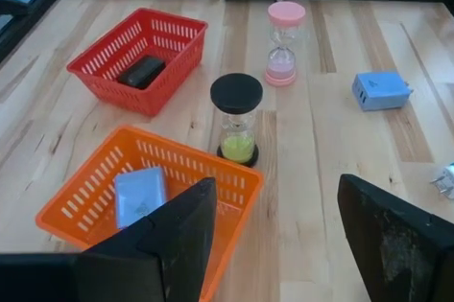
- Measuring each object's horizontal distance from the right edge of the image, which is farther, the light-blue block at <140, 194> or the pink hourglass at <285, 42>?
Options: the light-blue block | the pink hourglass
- the light-blue block
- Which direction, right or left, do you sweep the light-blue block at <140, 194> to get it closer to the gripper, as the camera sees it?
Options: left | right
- right
